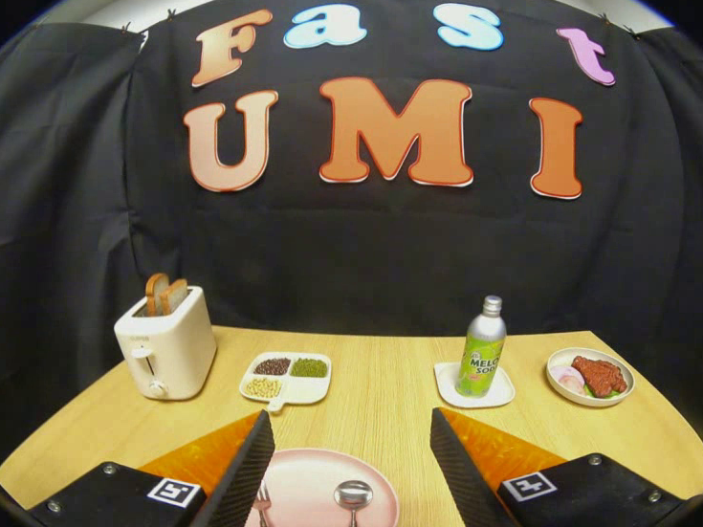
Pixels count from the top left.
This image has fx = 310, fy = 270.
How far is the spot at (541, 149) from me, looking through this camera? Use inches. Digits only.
23.5
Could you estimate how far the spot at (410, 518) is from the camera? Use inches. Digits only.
8.7
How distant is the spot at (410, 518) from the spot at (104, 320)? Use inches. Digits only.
39.4
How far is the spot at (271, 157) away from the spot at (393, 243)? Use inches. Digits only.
15.0
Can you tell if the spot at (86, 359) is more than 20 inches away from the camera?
yes
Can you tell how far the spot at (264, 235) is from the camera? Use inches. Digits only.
30.3
